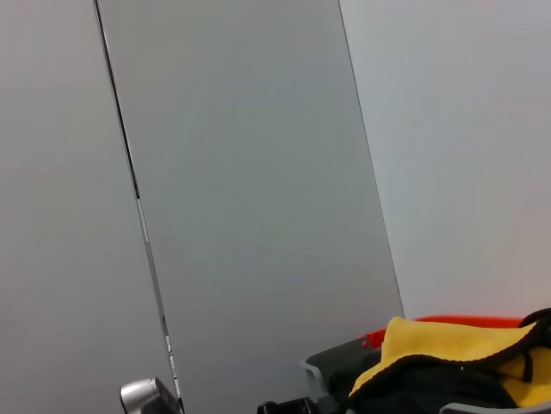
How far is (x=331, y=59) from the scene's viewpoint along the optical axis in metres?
0.874

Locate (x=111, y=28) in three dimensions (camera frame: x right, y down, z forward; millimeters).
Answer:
(-252, -266, 780)

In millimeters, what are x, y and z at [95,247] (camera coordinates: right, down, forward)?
(-266, 55, 755)

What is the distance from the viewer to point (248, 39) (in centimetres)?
83.8

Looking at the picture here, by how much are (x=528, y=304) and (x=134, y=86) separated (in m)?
0.620

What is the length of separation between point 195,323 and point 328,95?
0.423 m

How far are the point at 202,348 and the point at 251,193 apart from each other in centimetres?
24.4

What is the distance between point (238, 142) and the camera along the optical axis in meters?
0.818

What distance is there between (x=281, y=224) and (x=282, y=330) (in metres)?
0.165

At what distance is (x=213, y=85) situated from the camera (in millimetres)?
815

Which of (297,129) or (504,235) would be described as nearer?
(504,235)

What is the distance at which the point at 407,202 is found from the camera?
32.51 inches

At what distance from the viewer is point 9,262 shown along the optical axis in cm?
72.9

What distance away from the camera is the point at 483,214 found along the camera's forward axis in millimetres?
701

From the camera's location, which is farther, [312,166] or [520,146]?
[312,166]

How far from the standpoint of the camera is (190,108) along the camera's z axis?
0.803 meters

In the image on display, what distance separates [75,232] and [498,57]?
613 millimetres

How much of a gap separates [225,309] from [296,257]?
13.6cm

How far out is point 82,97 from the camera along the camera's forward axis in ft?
2.506

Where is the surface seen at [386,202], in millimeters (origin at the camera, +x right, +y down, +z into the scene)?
(175, -11, 866)
